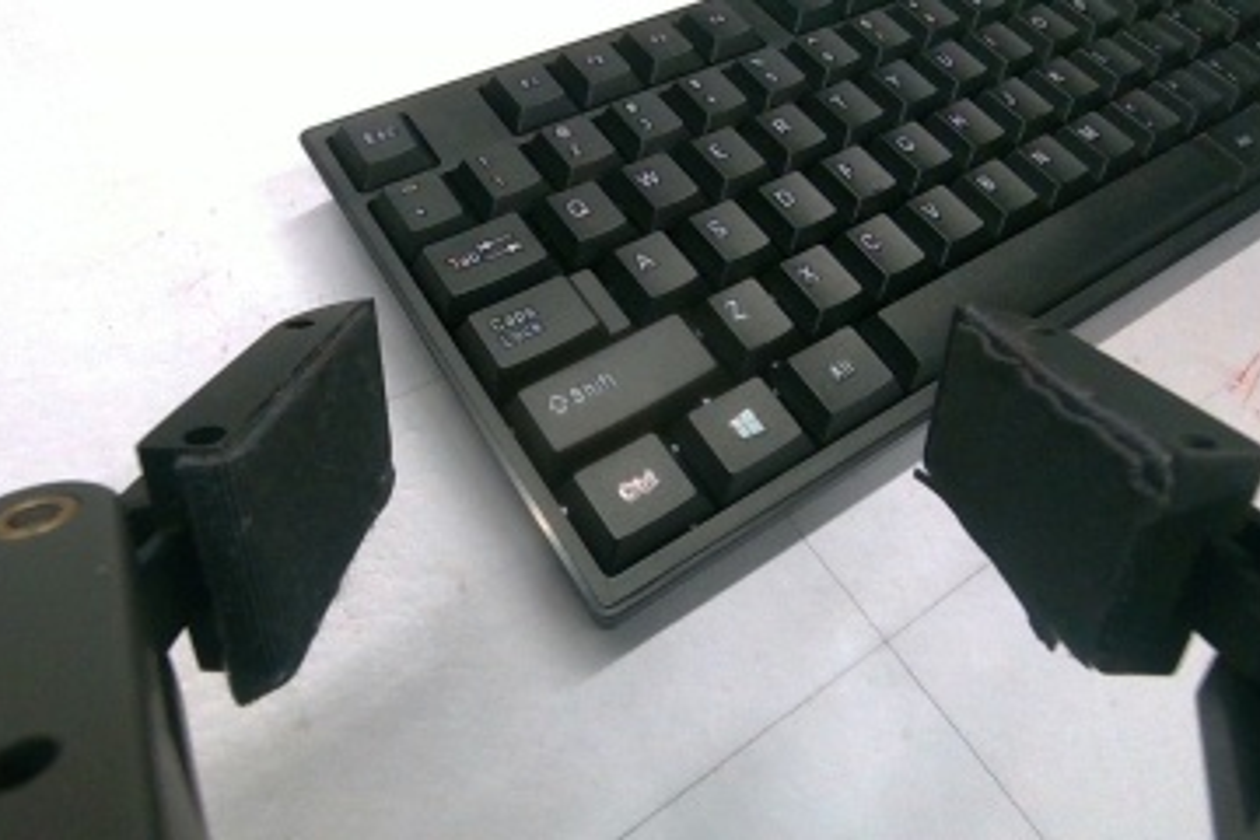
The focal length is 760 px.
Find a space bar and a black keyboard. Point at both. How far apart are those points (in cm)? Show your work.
Space bar: at (1079, 243), depth ≈ 17.0 cm
Black keyboard: at (687, 218), depth ≈ 16.0 cm
Gap in the image plane ≈ 8.9 cm
Depth gap = 17.0 - 16.0 = 1.0 cm
Total distance = √(gap in the image plane² + depth gap²) = √(8.9² + 1.0²) = 9.0 cm
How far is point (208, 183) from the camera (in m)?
0.182
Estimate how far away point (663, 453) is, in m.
0.133
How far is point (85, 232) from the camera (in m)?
0.171
